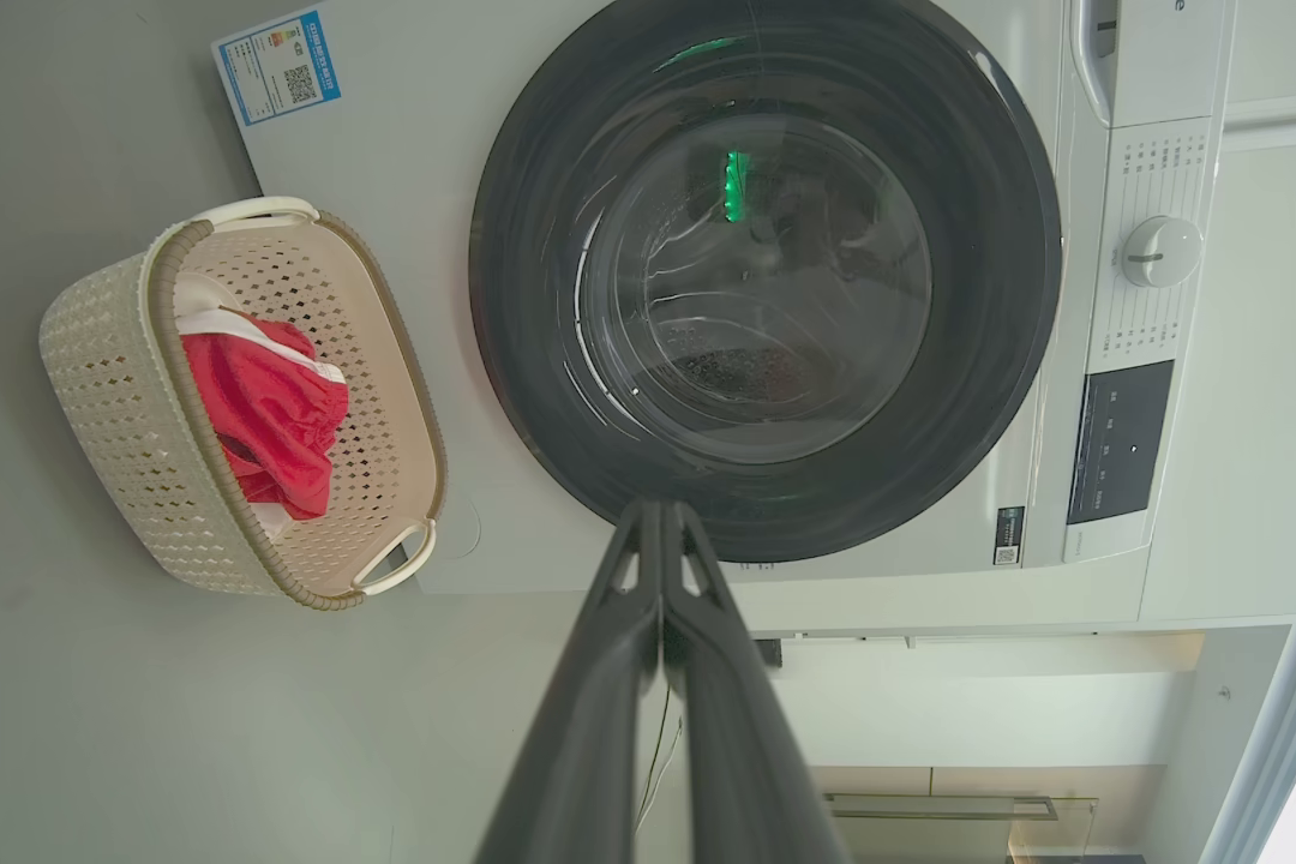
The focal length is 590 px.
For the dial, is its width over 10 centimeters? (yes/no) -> no
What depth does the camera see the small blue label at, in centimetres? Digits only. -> 45.6
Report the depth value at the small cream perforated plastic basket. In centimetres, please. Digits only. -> 33.4
